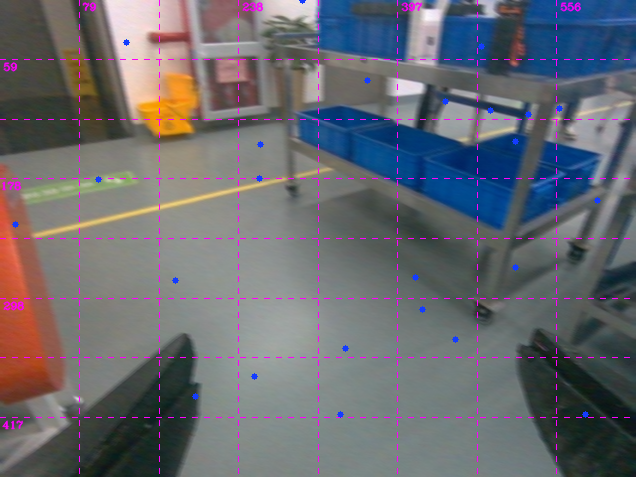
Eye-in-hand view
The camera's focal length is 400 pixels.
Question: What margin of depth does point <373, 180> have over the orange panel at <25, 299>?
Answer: About 3.8 feet.

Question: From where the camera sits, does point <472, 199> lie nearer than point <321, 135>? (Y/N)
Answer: Y.

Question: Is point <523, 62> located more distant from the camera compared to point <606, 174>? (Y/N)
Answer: N.

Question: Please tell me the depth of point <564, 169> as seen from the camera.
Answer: Close to 5.2 feet.

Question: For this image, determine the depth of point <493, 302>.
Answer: I'd say 5.1 feet.

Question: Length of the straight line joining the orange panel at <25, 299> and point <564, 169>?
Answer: About 5.8 feet apart.

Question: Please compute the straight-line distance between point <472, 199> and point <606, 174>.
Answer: Estimated: 2.3 feet.

